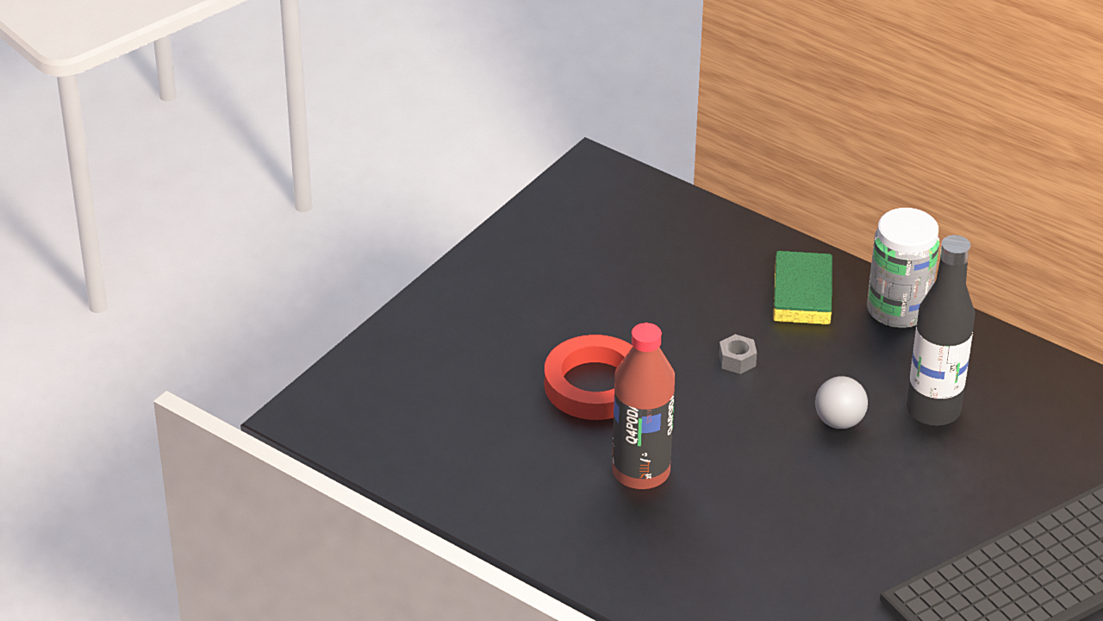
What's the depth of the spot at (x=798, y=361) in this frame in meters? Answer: 2.98
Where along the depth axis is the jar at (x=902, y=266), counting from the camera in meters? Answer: 2.96
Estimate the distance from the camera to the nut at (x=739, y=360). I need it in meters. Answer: 2.95
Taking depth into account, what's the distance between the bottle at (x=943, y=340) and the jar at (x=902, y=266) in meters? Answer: 0.16
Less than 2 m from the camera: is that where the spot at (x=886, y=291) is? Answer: No.
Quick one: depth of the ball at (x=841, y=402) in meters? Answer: 2.86
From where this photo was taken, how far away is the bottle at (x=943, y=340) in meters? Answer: 2.82
